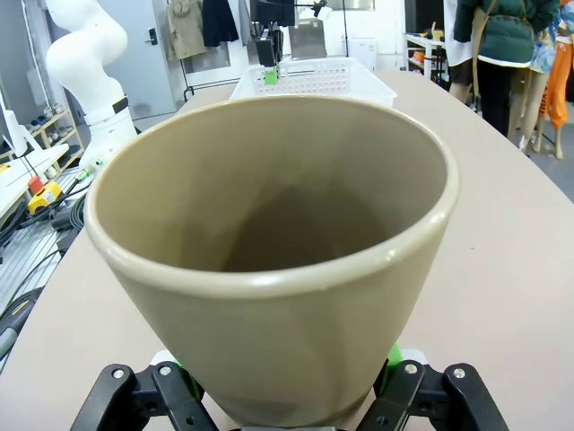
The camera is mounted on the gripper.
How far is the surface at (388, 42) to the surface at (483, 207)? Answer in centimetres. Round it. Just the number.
400
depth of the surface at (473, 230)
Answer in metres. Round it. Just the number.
0.27
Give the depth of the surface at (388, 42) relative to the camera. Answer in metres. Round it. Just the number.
3.44
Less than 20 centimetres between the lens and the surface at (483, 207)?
nope
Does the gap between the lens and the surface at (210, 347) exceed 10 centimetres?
nope
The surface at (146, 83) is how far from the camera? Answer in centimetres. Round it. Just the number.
339
